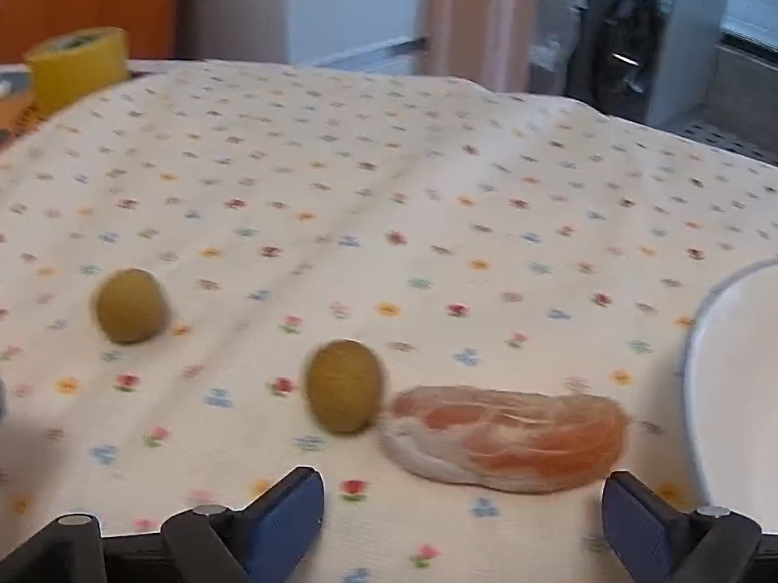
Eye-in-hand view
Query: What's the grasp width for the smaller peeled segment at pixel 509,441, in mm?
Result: Around 28mm across.
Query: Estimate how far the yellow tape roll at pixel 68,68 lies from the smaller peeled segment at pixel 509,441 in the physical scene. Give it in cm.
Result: Somewhere around 40.2cm.
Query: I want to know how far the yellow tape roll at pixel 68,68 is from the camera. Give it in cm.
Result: I'd estimate 34.5cm.
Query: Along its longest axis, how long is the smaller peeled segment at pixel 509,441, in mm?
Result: About 70mm.
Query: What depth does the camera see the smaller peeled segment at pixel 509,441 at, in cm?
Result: About 16.7cm.
